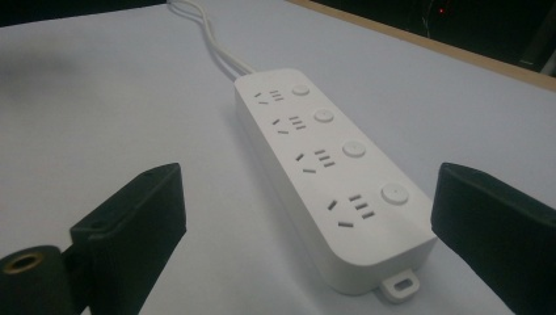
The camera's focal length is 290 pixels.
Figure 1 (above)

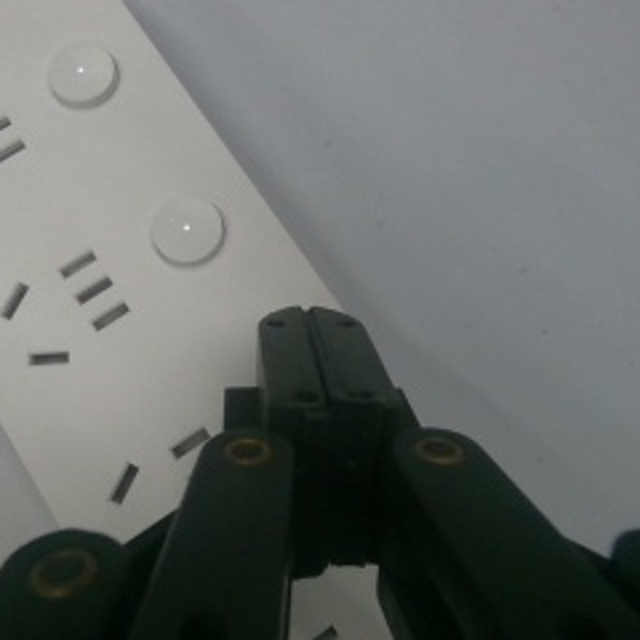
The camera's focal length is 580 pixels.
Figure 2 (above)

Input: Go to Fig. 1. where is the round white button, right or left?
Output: right
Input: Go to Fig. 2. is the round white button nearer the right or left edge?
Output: left
